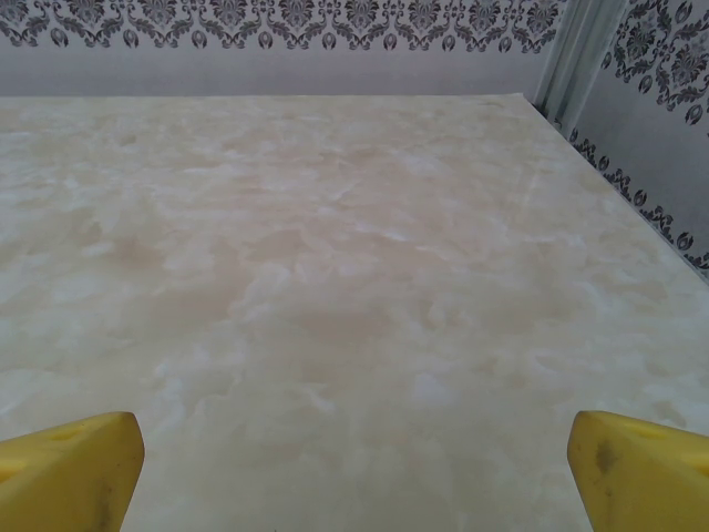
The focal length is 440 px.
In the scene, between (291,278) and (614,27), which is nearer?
(291,278)

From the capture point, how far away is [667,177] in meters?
0.35

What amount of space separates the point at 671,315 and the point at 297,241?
218mm

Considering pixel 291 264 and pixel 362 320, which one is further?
pixel 291 264

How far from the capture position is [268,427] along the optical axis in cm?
18.1

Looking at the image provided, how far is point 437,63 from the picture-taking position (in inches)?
17.20

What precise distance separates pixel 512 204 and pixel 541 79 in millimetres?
235

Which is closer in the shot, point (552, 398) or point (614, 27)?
point (552, 398)

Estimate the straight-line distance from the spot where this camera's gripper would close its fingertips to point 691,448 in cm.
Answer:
6.0

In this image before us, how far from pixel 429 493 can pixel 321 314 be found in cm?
9.9

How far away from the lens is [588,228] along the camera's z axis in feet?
0.96

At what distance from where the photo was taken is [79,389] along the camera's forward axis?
188mm

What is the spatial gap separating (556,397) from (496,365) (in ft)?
0.10

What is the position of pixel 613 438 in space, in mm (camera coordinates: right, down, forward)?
(48, 31, 80)

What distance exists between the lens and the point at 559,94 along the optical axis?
45.5cm

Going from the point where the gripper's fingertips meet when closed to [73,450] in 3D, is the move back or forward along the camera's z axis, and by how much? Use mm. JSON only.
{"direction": "back", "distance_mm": 20}

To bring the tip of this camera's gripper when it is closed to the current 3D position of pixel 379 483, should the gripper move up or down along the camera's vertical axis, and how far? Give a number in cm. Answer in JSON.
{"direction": "down", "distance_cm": 4.7}

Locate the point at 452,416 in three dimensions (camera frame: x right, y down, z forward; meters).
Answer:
(0.043, 0.064, 0.190)

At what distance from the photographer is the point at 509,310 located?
23.6cm

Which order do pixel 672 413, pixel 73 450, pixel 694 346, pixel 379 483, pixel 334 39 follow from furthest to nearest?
pixel 334 39 > pixel 694 346 > pixel 672 413 > pixel 379 483 > pixel 73 450

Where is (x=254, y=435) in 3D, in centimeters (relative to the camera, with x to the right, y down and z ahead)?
(-4.1, 6.8, 17.9)

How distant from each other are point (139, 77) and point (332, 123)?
0.633ft

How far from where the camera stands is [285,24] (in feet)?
1.31

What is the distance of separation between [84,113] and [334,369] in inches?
13.03

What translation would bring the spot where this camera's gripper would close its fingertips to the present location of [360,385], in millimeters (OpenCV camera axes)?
(2, 17, 105)

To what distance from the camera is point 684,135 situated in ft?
1.09

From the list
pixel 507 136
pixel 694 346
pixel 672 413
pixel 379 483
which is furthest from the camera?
pixel 507 136
